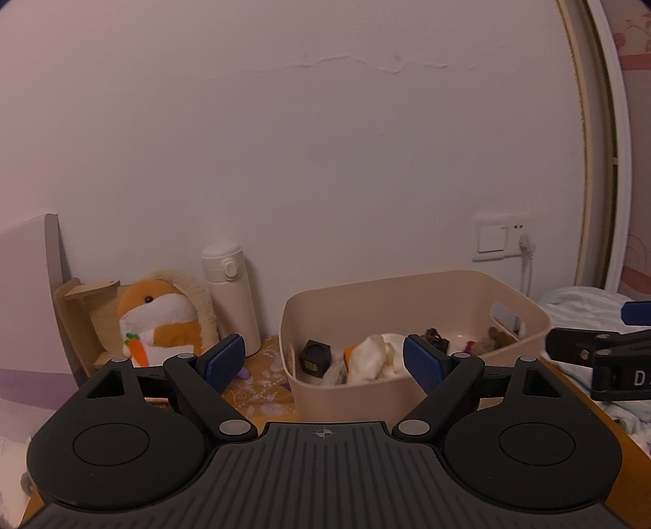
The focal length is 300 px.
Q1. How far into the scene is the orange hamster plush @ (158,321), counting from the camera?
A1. 32.8 cm

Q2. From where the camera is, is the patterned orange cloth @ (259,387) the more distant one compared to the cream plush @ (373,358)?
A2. yep

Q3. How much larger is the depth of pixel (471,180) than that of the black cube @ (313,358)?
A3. 11.0 cm

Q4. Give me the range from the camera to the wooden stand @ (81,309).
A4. 41.8 cm

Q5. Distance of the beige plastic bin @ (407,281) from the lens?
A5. 42.4 cm

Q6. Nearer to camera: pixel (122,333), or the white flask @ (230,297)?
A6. pixel (122,333)

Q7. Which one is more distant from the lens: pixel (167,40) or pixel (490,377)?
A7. pixel (167,40)

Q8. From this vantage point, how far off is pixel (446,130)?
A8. 46.1 cm

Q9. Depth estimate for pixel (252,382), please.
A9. 40.8 cm

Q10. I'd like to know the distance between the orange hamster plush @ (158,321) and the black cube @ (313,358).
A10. 20.4 cm

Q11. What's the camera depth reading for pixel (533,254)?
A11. 55.8 cm

